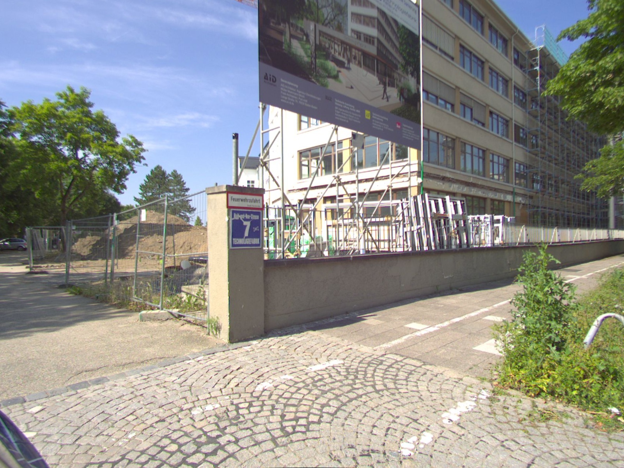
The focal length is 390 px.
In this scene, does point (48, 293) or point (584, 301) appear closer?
point (584, 301)

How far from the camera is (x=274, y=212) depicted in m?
5.68

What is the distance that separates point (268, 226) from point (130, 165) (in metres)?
26.5

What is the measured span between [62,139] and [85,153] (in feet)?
5.51

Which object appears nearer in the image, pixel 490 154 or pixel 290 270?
pixel 290 270

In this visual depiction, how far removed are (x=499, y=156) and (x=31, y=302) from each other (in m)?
37.2

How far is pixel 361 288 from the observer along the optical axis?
6.88 meters

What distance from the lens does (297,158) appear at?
34.1 m

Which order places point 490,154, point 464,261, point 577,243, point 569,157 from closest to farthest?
point 464,261 < point 577,243 < point 490,154 < point 569,157

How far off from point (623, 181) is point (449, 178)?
33.5ft

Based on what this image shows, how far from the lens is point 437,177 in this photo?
27.7 meters

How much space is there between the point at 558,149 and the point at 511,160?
1462 cm

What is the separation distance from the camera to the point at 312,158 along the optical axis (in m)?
36.5

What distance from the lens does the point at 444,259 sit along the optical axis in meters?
9.10

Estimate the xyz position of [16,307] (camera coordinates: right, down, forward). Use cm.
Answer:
(-595, 144, 784)

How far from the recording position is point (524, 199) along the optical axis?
4100 cm

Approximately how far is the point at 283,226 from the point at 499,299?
197 inches

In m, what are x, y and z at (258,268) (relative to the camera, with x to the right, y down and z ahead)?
(-0.71, 0.45, 5.18)

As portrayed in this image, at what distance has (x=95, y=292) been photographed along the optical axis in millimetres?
9455

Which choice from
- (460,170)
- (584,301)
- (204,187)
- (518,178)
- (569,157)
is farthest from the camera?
(569,157)

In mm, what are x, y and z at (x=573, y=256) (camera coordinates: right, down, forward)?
(11903, 1015, 17700)

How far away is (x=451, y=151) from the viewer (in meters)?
30.2
